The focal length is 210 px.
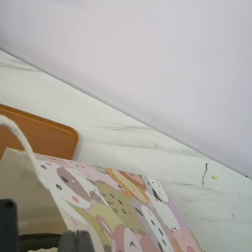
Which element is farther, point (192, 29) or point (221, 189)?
point (221, 189)

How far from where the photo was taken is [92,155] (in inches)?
18.73

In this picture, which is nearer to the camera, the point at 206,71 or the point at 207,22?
the point at 207,22

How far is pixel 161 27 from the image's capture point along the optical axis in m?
0.493

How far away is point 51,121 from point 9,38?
0.395m

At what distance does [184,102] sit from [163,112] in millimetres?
59

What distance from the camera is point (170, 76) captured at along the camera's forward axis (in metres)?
0.544

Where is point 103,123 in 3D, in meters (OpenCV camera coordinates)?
(-0.065, -0.006, 0.558)

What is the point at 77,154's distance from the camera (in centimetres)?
46.3

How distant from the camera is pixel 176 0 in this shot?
1.507ft

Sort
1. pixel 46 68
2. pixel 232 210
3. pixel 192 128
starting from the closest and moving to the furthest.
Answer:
pixel 232 210
pixel 192 128
pixel 46 68

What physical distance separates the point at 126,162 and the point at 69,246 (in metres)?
0.416

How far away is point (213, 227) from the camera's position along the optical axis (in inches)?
17.96

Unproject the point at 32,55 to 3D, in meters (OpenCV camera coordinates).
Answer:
(-0.317, -0.225, 0.659)

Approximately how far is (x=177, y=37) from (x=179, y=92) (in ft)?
0.405

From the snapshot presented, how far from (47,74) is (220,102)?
504mm

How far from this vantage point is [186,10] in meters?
0.463

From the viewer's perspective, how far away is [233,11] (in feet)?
1.453

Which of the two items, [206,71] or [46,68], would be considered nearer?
[206,71]

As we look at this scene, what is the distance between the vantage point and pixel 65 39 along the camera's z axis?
589 millimetres

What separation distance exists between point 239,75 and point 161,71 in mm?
152

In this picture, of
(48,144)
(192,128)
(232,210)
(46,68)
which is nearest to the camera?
(48,144)

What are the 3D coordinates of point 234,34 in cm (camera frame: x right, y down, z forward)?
(19.5, -16.5, 46.3)
